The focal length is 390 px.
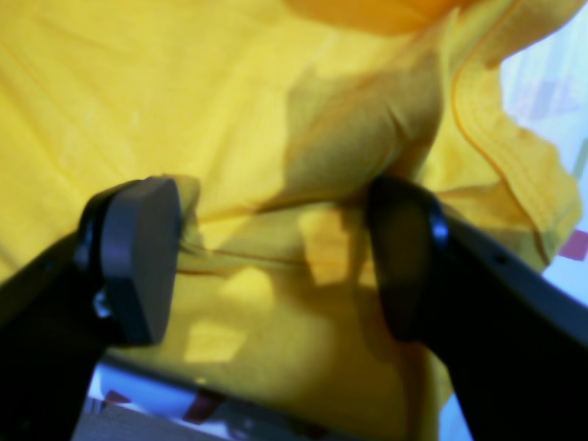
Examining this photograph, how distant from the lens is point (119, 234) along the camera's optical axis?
0.07 m

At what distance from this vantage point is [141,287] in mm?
79

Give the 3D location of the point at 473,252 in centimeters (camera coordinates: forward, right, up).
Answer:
(7.5, 3.4, -0.6)

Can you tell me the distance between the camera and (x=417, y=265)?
0.281 ft

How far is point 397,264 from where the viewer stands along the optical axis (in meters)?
0.10

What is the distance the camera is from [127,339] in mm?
83

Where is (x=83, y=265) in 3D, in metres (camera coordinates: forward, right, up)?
(0.073, -0.041, -0.009)

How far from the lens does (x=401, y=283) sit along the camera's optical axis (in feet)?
0.30

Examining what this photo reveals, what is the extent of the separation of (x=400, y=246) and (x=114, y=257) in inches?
2.49

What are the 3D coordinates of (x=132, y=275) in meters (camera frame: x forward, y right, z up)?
(0.075, -0.032, -0.011)

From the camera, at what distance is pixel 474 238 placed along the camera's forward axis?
0.08 m

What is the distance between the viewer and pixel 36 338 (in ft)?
0.21

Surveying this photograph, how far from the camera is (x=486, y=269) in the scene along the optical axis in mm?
72
